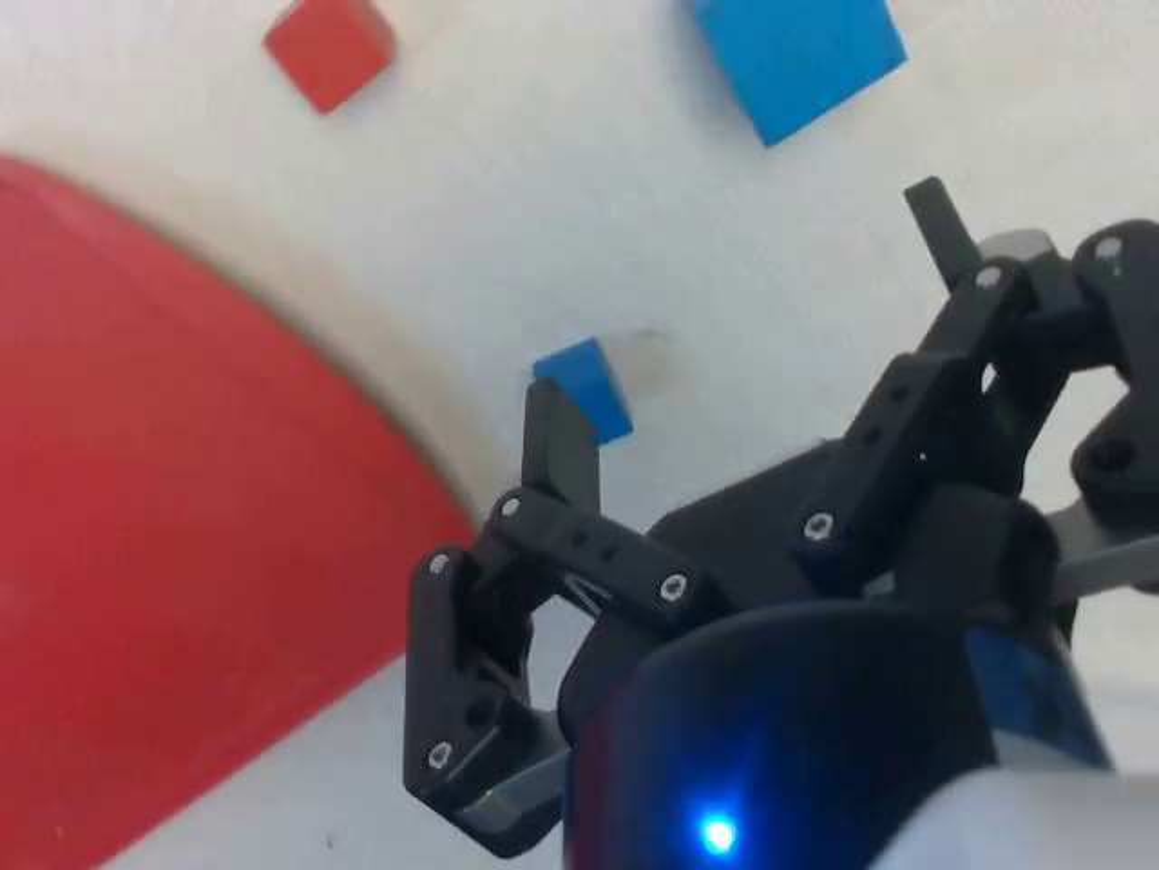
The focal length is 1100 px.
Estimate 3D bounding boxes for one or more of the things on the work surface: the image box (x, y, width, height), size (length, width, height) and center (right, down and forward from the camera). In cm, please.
1. small blue cube: [532, 339, 102, 105]; [3.1, 2.9, 3.3]; [0.2, -1.7, 42.9] cm

